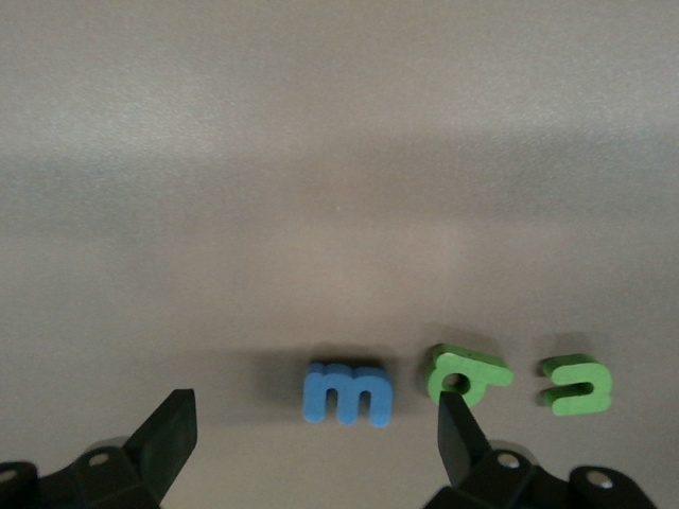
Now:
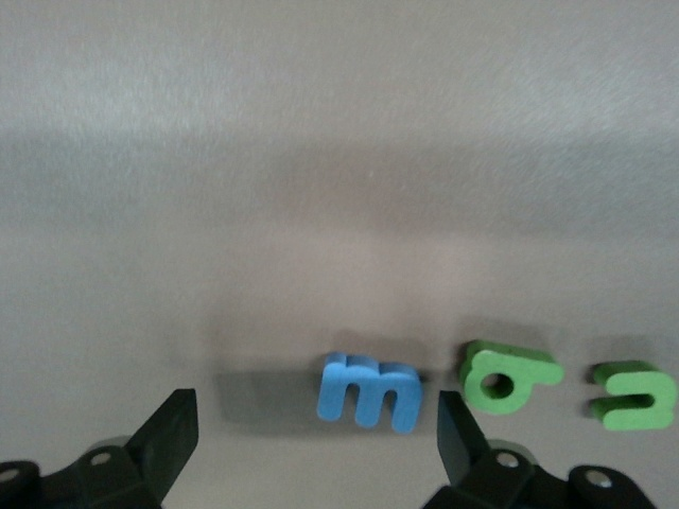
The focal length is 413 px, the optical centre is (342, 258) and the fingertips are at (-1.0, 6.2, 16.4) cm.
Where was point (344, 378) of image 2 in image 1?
[323, 385]
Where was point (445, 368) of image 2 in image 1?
[411, 369]
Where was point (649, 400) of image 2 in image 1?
[589, 387]
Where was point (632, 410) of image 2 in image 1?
[576, 397]
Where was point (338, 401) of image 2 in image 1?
[321, 405]
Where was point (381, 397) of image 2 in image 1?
[357, 397]
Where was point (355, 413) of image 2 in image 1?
[337, 413]
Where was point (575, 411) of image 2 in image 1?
[529, 401]
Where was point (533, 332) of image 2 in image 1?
[487, 335]
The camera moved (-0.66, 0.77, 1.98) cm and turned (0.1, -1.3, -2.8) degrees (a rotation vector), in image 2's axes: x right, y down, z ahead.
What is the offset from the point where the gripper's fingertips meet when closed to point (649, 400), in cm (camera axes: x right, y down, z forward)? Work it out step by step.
Same point in image 1: (589, 387)
Lens distortion: small
With the camera's turn undone = (589, 387) rotated by (-0.1, 1.3, 2.8) degrees = (595, 402)
Disparity in x = 595 − 649 = -54 px
Pixels from centre = 595 − 342 = 253 px
Depth = (focal length × move right − pixels from centre × move ahead) ÷ disparity = (413 × (-0.66) − 253 × 1.98) ÷ (-54) = (-272.58 − 500.94) ÷ (-54) = -773.52 ÷ (-54) = 14.3 cm
Right of the camera ≈ 10.8 cm
Down from the camera ≈ 5.0 cm
From the fingertips = (right, down, depth) − fingertips = (10.8, 5.0, 14.3) − (-1.0, 6.2, 16.4) = (11.8, -1.2, -2.1) cm
Between the fingers? no
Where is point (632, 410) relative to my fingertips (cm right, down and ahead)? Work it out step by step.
Same point in image 1: (576, 397)
Lens distortion: small
With the camera's turn undone = (576, 397) rotated by (-0.1, 1.3, 2.8) degrees = (581, 411)
Disparity in x = 581 − 632 = -51 px
Pixels from centre = 581 − 342 = 239 px
Depth = (focal length × move right − pixels from centre × move ahead) ÷ disparity = (413 × (-0.66) − 239 × 1.98) ÷ (-51) = (-272.58 − 473.22) ÷ (-51) = -745.8 ÷ (-51) = 14.6 cm
Right of the camera ≈ 10.4 cm
Down from the camera ≈ 5.4 cm
From the fingertips = (right, down, depth) − fingertips = (10.4, 5.4, 14.6) − (-1.0, 6.2, 16.4) = (11.4, -0.8, -1.8) cm
Between the fingers? no
